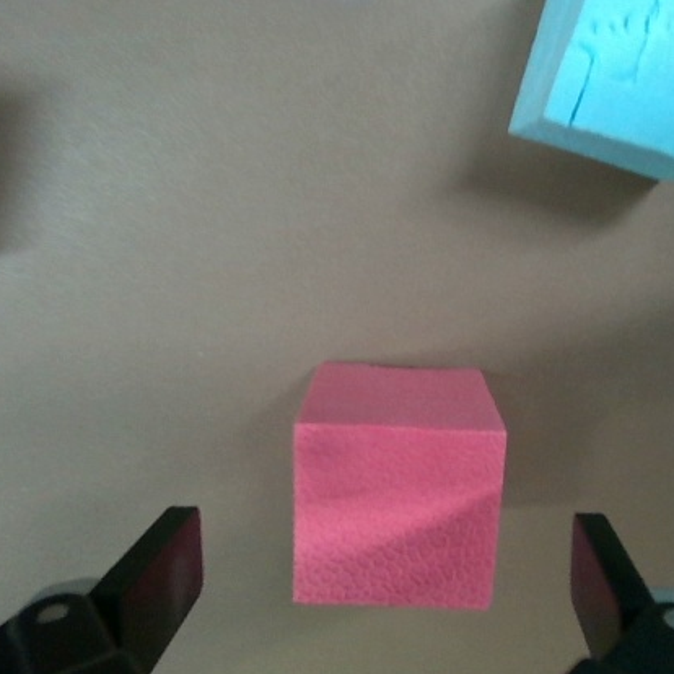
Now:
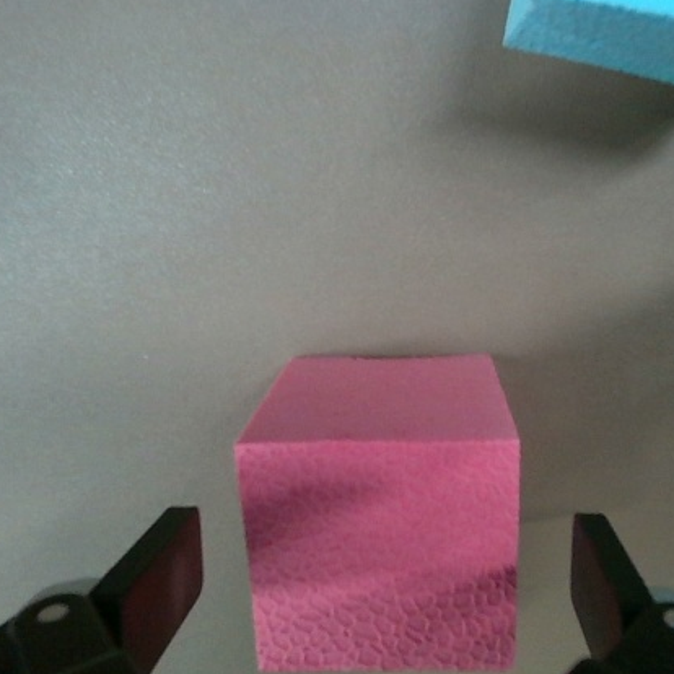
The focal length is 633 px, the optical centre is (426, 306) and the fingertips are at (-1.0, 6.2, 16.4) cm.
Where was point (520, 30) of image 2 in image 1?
[523, 128]
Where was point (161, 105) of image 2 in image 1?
[234, 154]
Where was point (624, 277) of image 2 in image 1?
[588, 315]
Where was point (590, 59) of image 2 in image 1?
[572, 149]
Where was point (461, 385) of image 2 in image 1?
[459, 390]
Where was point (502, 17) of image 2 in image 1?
[508, 111]
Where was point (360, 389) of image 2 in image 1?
[382, 389]
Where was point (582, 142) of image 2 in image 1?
[563, 210]
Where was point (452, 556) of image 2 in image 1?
[449, 517]
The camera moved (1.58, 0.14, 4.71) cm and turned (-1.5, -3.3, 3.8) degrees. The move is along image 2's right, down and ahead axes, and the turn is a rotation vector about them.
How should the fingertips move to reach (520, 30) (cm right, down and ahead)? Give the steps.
Match in image 1: (523, 128)
Lens distortion: small
With the camera's turn undone = (523, 128) rotated by (1.5, 3.3, -3.8) degrees = (549, 101)
Disparity in y = 101 - 30 = 71 px
Pixels from centre = 101 - 306 = -205 px
Depth = (focal length * move down - pixels from centre * move ahead) / disparity = (633 * 0.14 - (-205) * 4.71) / 71 = (88.62 - (-965.55)) / 71 = 1054.17 / 71 = 14.8 cm
Right of the camera = (x - centre x) * depth / focal length = (520 - 426) * 14.8 / 633 = 2.2 cm
Down from the camera = (y - centre y) * depth / focal length = (30 - 306) * 14.8 / 633 = -6.5 cm
Offset = (right, down, depth) - fingertips = (2.2, -6.5, 14.8) - (-1.0, 6.2, 16.4) = (3.2, -12.7, -1.6) cm
If I closed now, would that point be between the fingertips? no
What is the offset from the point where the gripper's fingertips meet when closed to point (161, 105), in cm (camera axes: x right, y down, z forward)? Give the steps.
Match in image 1: (234, 154)
Lens distortion: small
With the camera's turn undone = (234, 154) rotated by (1.5, 3.3, -3.8) degrees = (262, 151)
Disparity in x = 262 - 161 = 101 px
Pixels from centre = 262 - 426 = -164 px
Depth = (focal length * move right - pixels from centre * move ahead) / disparity = (633 * 1.58 - (-164) * 4.71) / 101 = (1000.14 - (-772.44)) / 101 = 1772.58 / 101 = 17.6 cm
Right of the camera = (x - centre x) * depth / focal length = (161 - 426) * 17.6 / 633 = -7.4 cm
Down from the camera = (y - centre y) * depth / focal length = (105 - 306) * 17.6 / 633 = -5.6 cm
Offset = (right, down, depth) - fingertips = (-7.4, -5.6, 17.6) - (-1.0, 6.2, 16.4) = (-6.4, -11.8, 1.2) cm
If I closed now, would that point be between the fingertips? no
